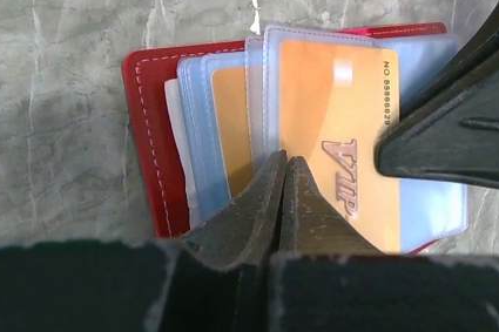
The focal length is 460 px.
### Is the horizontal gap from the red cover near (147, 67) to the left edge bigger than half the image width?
no

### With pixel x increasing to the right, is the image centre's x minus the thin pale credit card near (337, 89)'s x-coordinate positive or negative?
negative

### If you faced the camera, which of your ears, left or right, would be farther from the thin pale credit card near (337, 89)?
right

